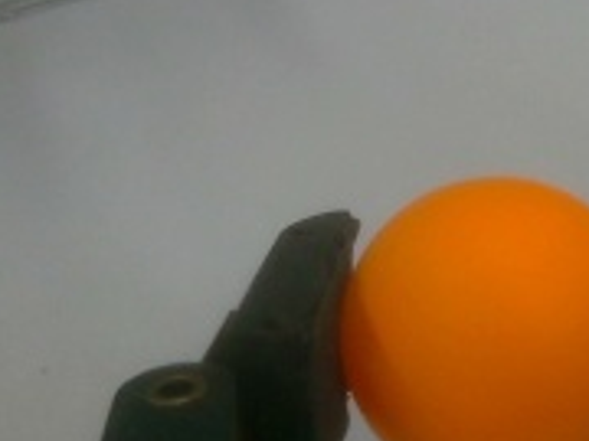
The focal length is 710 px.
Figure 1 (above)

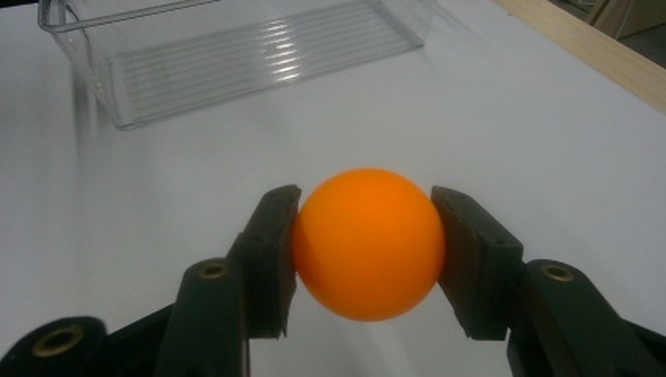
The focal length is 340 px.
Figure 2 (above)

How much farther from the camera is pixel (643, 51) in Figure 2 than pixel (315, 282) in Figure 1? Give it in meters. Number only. 1.328
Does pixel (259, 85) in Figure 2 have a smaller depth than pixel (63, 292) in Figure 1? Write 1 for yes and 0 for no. 0
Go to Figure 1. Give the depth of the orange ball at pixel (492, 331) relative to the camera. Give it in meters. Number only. 0.069
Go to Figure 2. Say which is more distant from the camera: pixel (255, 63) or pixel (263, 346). pixel (255, 63)
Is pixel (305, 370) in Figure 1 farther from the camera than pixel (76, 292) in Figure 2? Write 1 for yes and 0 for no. 0
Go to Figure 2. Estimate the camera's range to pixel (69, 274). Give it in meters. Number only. 0.174
